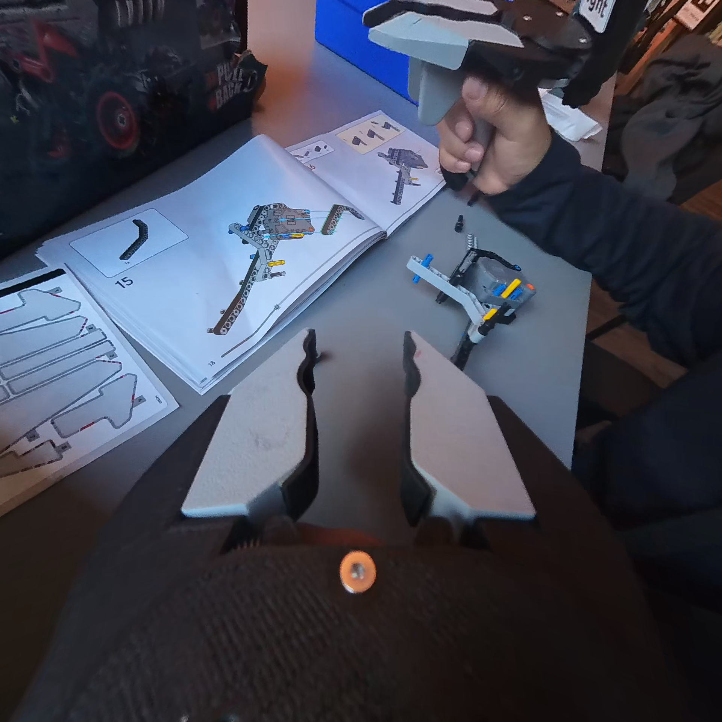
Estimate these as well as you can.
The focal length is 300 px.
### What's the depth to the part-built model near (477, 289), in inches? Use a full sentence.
The part-built model near (477, 289) appears at a camera distance of 9.3 inches.

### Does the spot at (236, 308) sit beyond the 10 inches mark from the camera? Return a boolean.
false

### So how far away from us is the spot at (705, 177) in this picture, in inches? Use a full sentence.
Relative to the camera, the spot at (705, 177) sits at a depth of 32.5 inches.

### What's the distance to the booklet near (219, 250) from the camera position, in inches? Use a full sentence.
The booklet near (219, 250) lies at roughly 8.0 inches from the camera.

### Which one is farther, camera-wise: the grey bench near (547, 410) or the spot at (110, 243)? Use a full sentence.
As for the grey bench near (547, 410) and the spot at (110, 243), the farther away is the grey bench near (547, 410).

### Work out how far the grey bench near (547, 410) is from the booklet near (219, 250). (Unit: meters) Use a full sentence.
The Euclidean distance from the grey bench near (547, 410) to the booklet near (219, 250) measures 0.261 meters.

